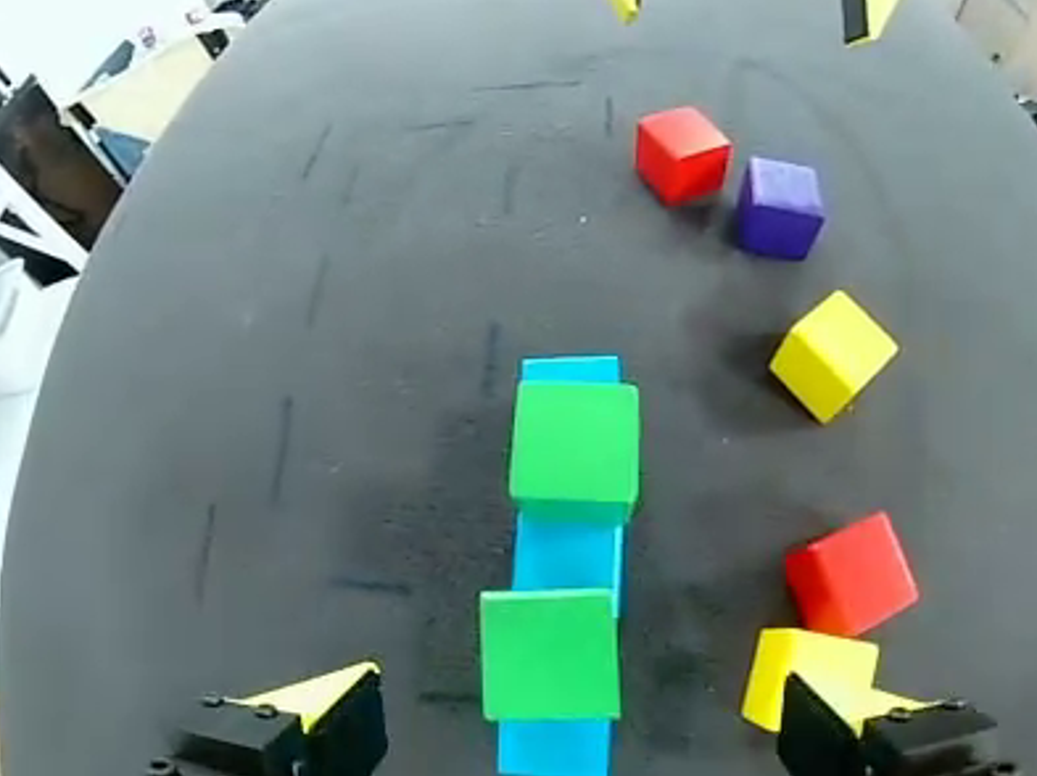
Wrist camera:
[request] If your gaze crosses the photo side to side and lands on the green cube at (550,642) later than the yellow cube at (832,352), which edge is it heading toward, left or right?
1: left
2: right
[reply] 1
[request] If I'm facing the camera, should I look to my right or left of the green cube at (550,642) to find the red cube at (850,579)?
1: left
2: right
[reply] 1
[request] Would it be accurate to say the green cube at (550,642) is farther from the camera than the purple cube at (779,220)?
1: yes
2: no
[reply] 2
[request] If the image were displayed upside down on a monitor, which of the yellow cube at (832,352) or the green cube at (550,642) would a viewer see further down the screen?
1: the yellow cube
2: the green cube
[reply] 1
